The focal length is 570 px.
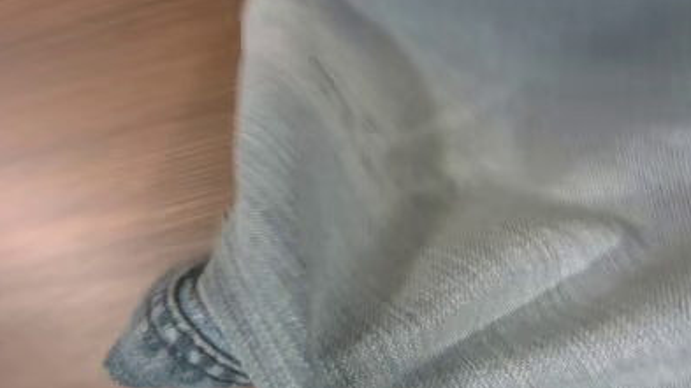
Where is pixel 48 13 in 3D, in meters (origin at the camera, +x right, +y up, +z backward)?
(-0.157, 0.096, -0.300)

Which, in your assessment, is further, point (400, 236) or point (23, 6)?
point (23, 6)

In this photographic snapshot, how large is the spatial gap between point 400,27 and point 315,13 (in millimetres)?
40

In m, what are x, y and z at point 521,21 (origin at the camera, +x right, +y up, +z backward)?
(0.079, 0.077, -0.262)

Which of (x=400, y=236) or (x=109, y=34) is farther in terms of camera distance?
(x=109, y=34)

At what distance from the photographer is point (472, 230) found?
0.837 feet

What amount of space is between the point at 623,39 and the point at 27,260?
0.306 metres

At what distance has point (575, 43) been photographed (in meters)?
0.258

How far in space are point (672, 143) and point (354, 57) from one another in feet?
0.470

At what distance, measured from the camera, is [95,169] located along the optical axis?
28.8 cm

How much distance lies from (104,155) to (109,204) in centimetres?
2.5

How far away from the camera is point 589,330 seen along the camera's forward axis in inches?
9.25

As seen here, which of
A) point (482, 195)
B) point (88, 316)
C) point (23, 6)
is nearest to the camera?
point (482, 195)

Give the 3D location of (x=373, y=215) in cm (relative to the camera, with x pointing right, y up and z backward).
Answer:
(1.3, -1.0, -26.1)

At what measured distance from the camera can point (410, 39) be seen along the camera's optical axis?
10.65 inches

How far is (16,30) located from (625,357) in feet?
1.103

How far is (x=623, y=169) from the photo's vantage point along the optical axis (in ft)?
0.811

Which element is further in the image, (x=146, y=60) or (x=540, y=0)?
(x=146, y=60)

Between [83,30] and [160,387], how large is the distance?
0.187 meters

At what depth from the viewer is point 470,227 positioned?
25.6cm

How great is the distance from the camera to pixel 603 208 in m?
0.246

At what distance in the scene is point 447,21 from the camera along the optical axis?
0.879 feet

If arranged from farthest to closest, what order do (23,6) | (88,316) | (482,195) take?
(23,6)
(88,316)
(482,195)
